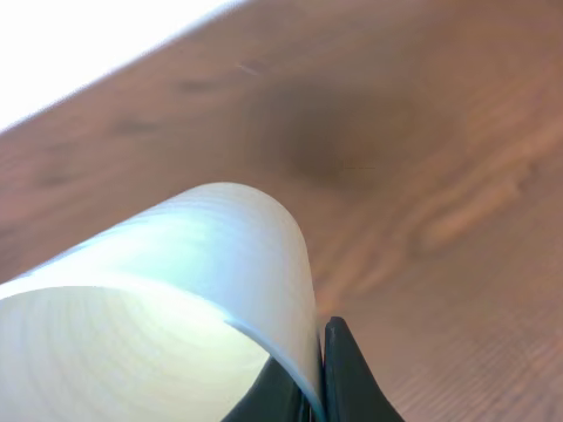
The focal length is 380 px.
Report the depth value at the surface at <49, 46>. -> Approx. 39.7 cm.
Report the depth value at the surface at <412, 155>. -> Approx. 34.6 cm.
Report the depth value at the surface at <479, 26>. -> Approx. 37.5 cm.
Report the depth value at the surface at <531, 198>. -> Approx. 31.0 cm.
